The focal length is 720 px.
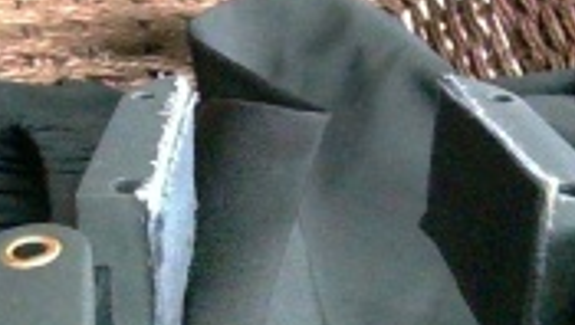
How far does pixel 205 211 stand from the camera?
107 millimetres

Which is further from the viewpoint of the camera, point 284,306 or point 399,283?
point 399,283

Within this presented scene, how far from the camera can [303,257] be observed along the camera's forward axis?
8.79 inches

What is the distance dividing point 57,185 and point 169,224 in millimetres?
83

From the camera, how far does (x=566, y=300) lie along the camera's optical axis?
80 millimetres

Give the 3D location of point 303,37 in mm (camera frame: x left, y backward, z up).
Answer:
(-5, -244, 43)

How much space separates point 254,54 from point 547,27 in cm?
18.8

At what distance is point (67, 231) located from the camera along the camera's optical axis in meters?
0.07

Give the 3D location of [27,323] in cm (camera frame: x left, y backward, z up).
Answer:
(2.2, -6.2, -1.4)

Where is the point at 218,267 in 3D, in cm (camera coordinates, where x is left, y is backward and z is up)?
(1.0, -10.7, -1.5)

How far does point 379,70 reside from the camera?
24.6 cm

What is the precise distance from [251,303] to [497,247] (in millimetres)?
41

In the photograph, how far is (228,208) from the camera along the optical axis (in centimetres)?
10.6

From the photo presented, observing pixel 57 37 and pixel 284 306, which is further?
pixel 57 37

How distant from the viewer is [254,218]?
0.353ft

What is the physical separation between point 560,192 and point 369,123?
0.17 m

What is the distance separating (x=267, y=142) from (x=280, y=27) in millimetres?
142

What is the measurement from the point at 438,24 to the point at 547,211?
0.33m

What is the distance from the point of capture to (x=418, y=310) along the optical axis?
0.26 meters

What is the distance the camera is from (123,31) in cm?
26.6
